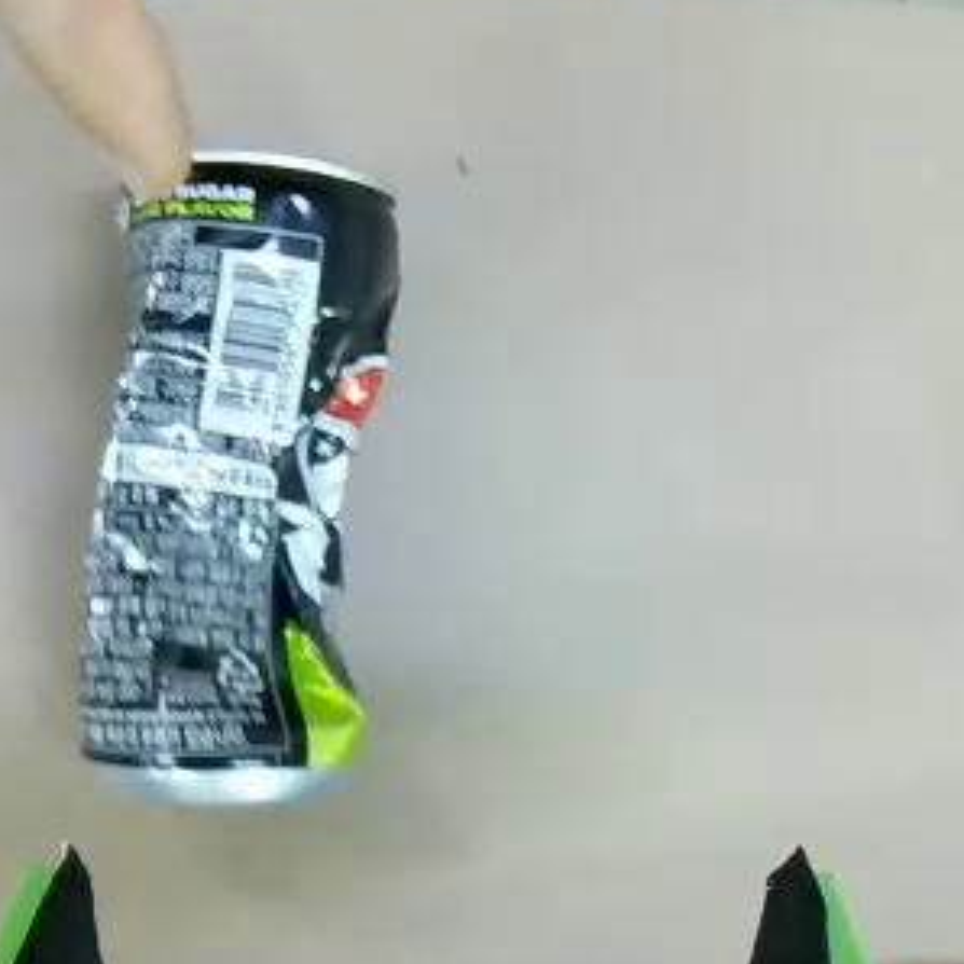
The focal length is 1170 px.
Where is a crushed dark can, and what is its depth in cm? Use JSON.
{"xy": [218, 697], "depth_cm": 19.4}
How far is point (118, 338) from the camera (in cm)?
23.1
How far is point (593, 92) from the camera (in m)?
0.253
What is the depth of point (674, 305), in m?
0.260
